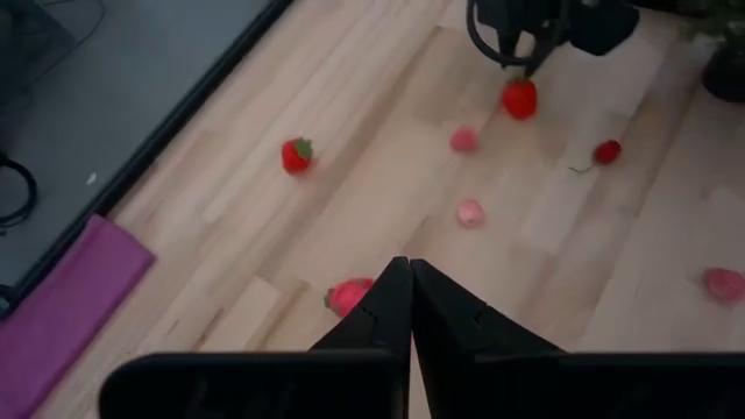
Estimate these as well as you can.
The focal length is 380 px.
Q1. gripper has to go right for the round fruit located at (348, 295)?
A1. No.

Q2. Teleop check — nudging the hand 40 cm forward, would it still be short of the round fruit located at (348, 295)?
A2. No.

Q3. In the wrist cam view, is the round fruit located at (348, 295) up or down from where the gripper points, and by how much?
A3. Down: 14.2 cm.

